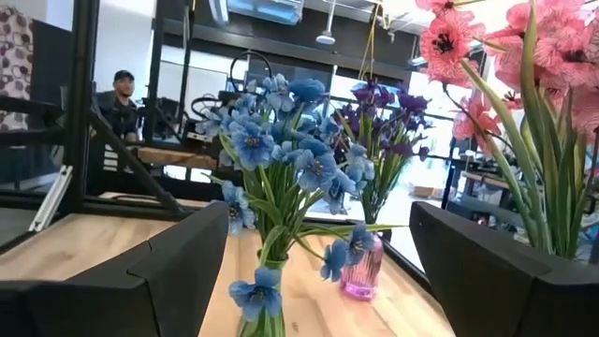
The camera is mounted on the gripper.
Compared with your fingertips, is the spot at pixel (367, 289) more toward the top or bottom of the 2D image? Bottom.
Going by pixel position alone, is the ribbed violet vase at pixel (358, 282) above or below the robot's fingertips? Below.
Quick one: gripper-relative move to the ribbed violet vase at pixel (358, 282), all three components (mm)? 90 millimetres right, 306 millimetres down and 308 millimetres forward.
